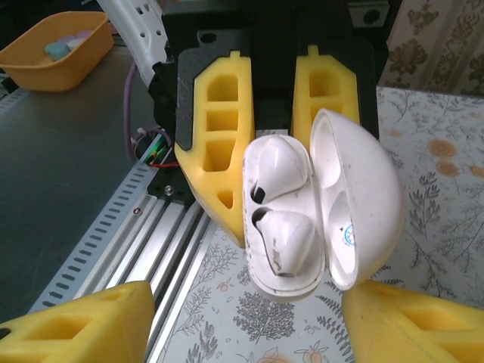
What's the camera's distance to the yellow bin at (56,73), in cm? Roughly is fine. 57
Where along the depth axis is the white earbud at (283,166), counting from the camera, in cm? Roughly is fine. 8
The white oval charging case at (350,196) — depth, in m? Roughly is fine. 0.06
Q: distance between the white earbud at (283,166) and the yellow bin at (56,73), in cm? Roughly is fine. 65
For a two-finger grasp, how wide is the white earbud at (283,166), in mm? 14
